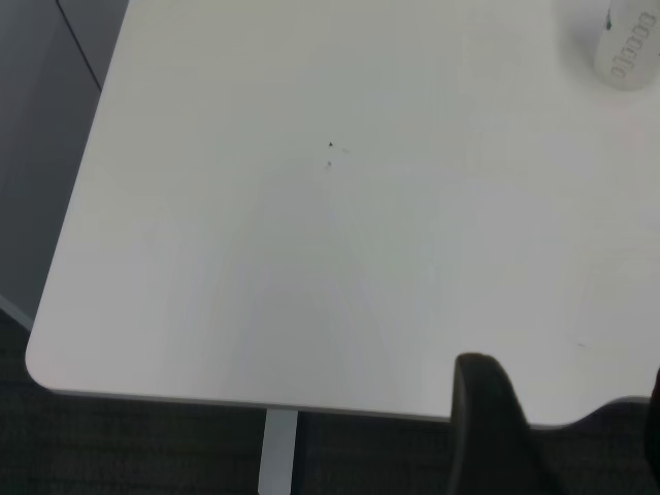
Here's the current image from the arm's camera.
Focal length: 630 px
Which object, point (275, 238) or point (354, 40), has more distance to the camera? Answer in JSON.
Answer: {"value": "point (354, 40)"}
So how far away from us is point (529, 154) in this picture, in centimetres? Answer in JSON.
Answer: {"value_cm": 56.4}
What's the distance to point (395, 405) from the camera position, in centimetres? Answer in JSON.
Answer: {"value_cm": 47.2}
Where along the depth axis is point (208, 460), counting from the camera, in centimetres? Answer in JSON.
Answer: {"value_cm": 120.0}
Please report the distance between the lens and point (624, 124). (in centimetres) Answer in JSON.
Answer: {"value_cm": 57.6}
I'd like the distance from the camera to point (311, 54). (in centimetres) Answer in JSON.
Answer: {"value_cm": 61.7}
